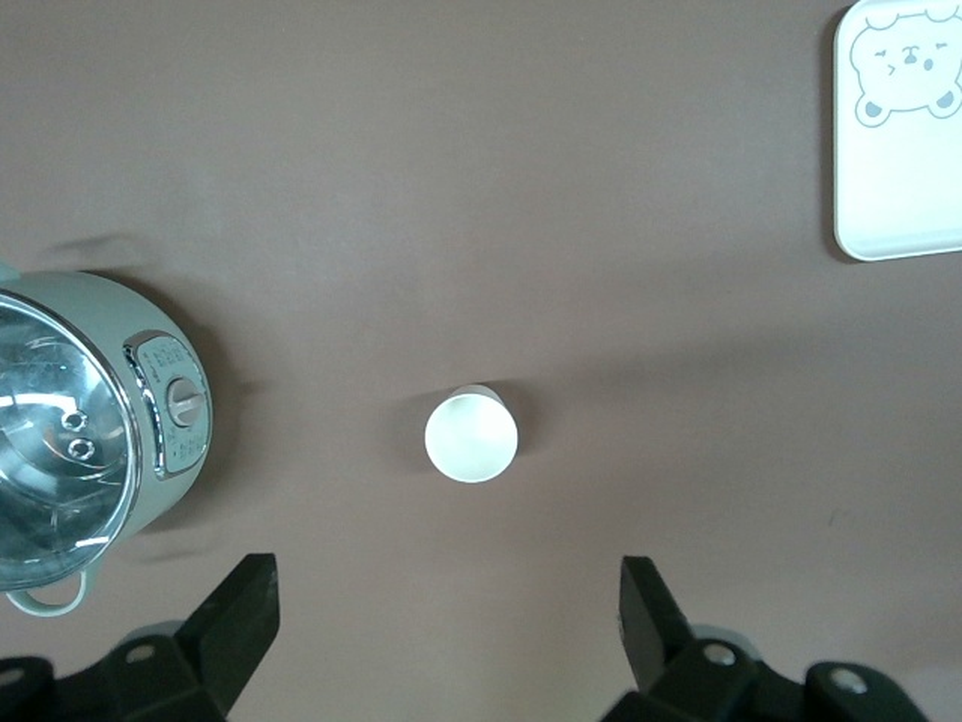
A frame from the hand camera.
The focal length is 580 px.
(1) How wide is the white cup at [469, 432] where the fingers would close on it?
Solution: Around 7.9 cm.
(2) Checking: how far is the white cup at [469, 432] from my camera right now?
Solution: Around 48.5 cm.
